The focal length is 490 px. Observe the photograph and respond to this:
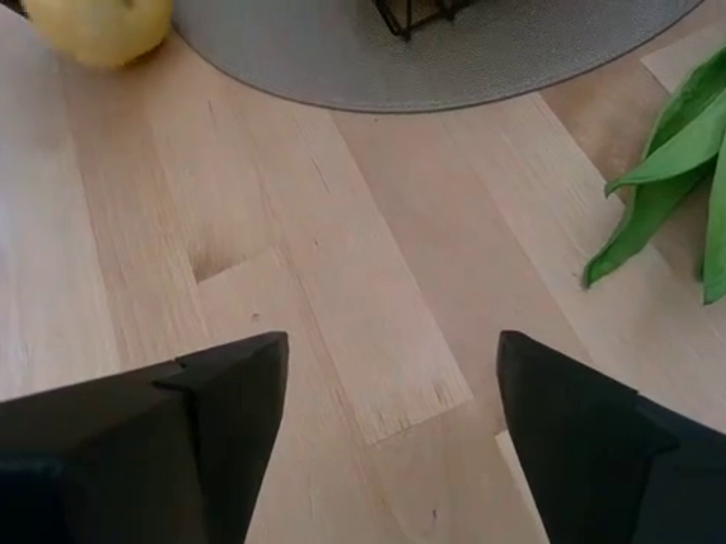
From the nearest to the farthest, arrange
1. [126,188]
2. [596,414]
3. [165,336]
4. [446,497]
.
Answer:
[596,414] → [446,497] → [165,336] → [126,188]

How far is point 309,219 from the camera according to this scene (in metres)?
0.234

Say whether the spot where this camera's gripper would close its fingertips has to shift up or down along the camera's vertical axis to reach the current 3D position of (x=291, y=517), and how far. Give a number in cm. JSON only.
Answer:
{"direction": "down", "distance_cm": 7.7}

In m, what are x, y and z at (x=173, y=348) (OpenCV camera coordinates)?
(-0.086, 0.035, 0.220)

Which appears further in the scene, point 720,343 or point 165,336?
point 165,336

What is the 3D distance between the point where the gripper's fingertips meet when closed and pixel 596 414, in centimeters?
4.9

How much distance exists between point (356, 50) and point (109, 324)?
0.190m

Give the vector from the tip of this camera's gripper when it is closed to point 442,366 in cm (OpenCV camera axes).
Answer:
(2.6, 2.0, 9.2)

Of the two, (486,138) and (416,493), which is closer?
(416,493)

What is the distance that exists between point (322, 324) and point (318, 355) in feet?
0.046

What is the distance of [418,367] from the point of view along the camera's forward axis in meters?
0.203

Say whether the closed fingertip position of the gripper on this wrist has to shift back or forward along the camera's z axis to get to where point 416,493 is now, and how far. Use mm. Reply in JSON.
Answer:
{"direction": "forward", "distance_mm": 77}

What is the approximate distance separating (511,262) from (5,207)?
27.1 cm

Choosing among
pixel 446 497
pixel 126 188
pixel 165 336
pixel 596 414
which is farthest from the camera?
pixel 126 188

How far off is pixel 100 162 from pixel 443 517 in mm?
246

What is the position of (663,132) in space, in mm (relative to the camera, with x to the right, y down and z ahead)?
(124, -58, 208)

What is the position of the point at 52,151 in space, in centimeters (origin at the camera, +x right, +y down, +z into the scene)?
(-18.0, -6.9, 27.4)

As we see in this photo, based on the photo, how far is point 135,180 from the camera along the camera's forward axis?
257 mm

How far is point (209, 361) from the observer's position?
0.089 meters

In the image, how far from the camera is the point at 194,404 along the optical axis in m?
0.070

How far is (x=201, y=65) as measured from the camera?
27.9 centimetres

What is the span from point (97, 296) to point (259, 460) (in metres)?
0.186

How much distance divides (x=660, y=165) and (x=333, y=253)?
134 millimetres

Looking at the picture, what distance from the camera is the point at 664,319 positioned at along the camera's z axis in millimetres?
196

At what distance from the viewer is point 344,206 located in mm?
234

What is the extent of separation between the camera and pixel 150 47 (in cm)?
28.1

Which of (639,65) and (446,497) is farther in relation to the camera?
(639,65)
